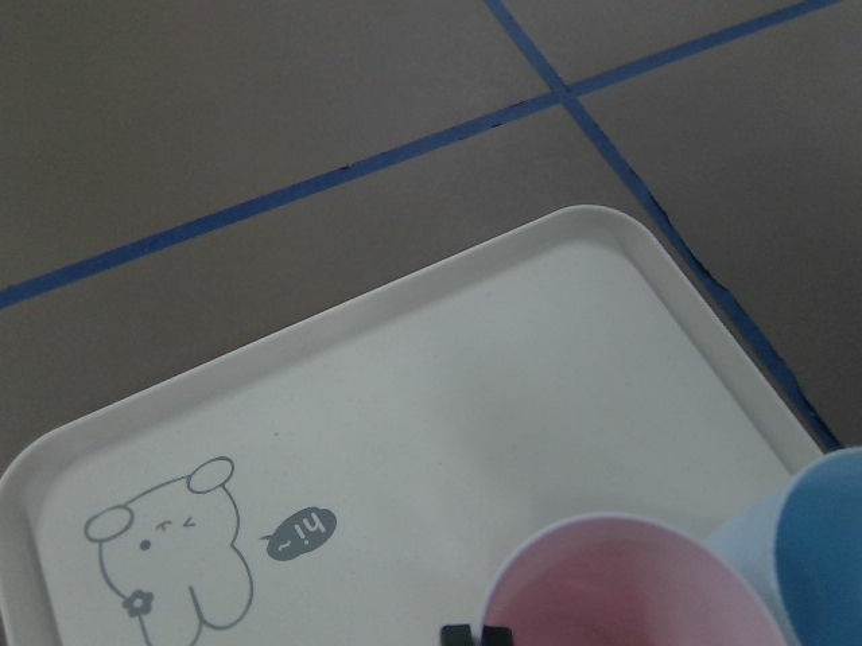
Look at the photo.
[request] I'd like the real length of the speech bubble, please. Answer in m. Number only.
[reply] 0.028
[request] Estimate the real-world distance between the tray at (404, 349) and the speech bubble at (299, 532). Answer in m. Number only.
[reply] 0.089
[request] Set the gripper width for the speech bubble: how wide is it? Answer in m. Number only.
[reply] 0.016
